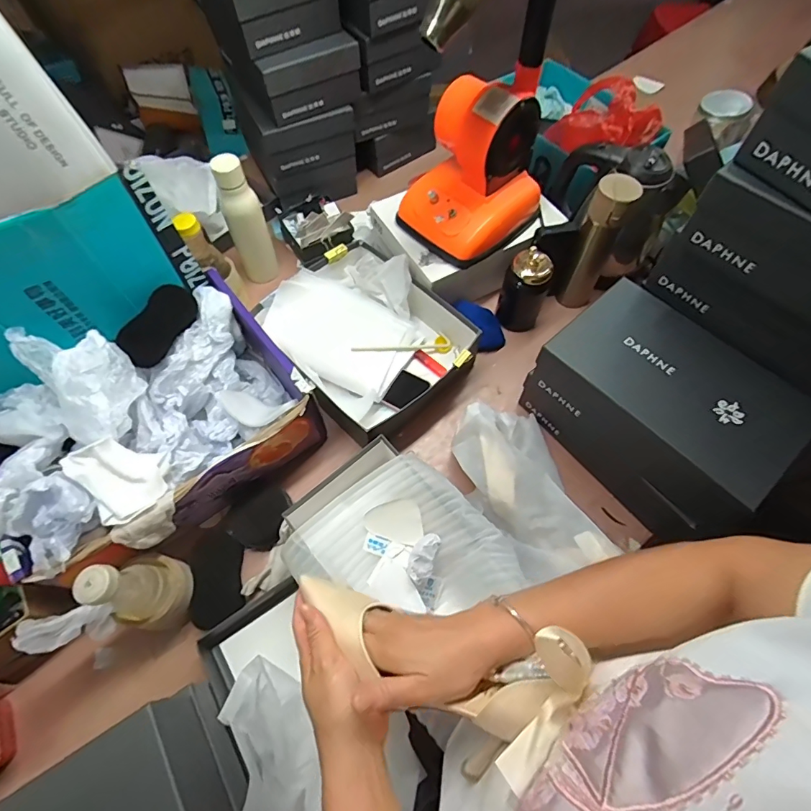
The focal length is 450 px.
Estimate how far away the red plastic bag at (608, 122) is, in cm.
84.2
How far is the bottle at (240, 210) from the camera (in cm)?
81.1
